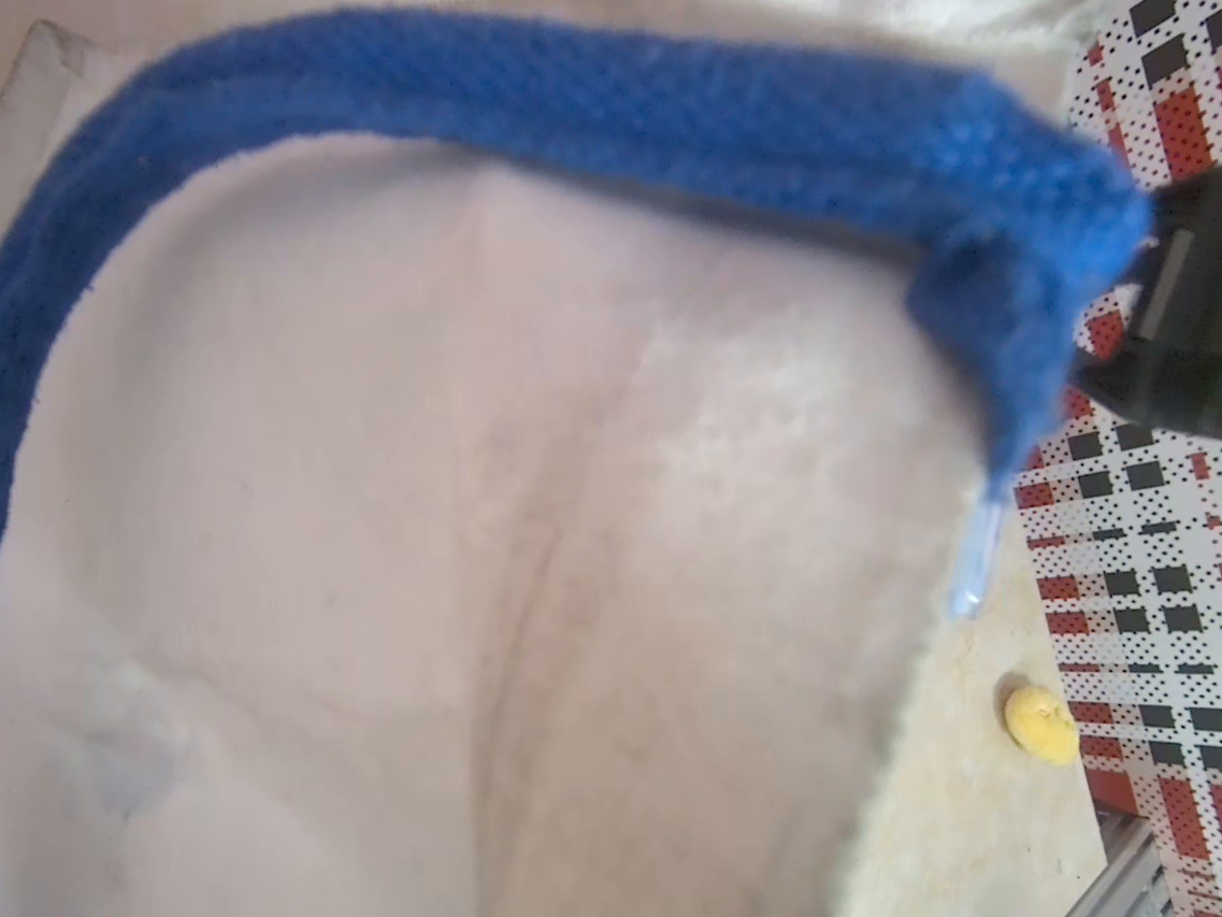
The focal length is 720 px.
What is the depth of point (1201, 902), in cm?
61.7
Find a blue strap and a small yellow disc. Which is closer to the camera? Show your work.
Blue strap: pixel (891, 148), depth: about 5.9 cm
Small yellow disc: pixel (1035, 713), depth: about 53.6 cm
Compare the depths: 5.9 < 53.6
Closer to the camera: blue strap
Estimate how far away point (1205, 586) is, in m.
0.553
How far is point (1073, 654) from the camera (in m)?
0.643
